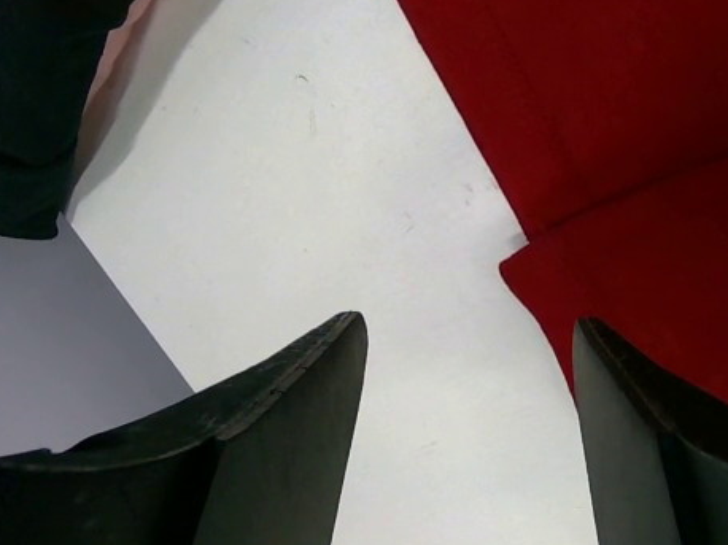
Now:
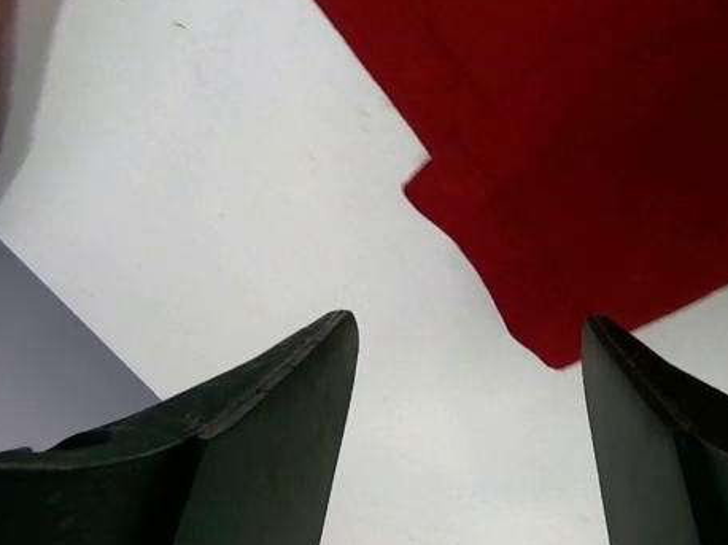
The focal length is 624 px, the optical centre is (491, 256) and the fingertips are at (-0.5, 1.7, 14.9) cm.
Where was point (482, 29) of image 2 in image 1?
[602, 140]
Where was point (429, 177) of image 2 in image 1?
[526, 260]
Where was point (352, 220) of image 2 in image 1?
[436, 280]
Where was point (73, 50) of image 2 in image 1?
[192, 79]
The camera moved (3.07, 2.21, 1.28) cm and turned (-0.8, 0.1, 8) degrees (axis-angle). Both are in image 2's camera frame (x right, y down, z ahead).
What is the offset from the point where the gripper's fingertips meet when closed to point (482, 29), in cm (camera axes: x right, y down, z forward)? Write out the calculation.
In image 1: (602, 140)
Lens distortion: small
Without the rotation = (602, 140) rotated by (0.8, -0.1, -8) degrees = (583, 117)
Shift in x = 583 - 482 = 101 px
Pixels from centre = 583 - 491 = 92 px
Depth = (focal length * move right - pixels from centre * move ahead) / shift = (624 * 3.07 - 92 * 1.28) / 101 = (1915.68 - 117.76) / 101 = 1797.92 / 101 = 17.8 cm
Right of the camera = (x - centre x) * depth / focal length = (482 - 491) * 17.8 / 624 = -0.3 cm
Down from the camera = (y - centre y) * depth / focal length = (29 - 256) * 17.8 / 624 = -6.5 cm
Offset = (right, down, depth) - fingertips = (-0.3, -6.5, 17.8) - (-0.5, 1.7, 14.9) = (0.2, -8.2, 2.9) cm
Would the fingertips close on that exact spot? no
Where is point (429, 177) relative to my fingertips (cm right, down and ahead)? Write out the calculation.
In image 1: (526, 260)
Lens distortion: small
Without the rotation = (526, 260) rotated by (0.8, -0.1, -8) degrees = (525, 246)
Shift in x = 525 - 429 = 96 px
Pixels from centre = 525 - 491 = 34 px
Depth = (focal length * move right - pixels from centre * move ahead) / shift = (624 * 3.07 - 34 * 1.28) / 96 = (1915.68 - 43.52) / 96 = 1872.16 / 96 = 19.5 cm
Right of the camera = (x - centre x) * depth / focal length = (429 - 491) * 19.5 / 624 = -1.9 cm
Down from the camera = (y - centre y) * depth / focal length = (177 - 256) * 19.5 / 624 = -2.5 cm
Offset = (right, down, depth) - fingertips = (-1.9, -2.5, 19.5) - (-0.5, 1.7, 14.9) = (-1.4, -4.2, 4.6) cm
Would the fingertips close on that exact spot? no
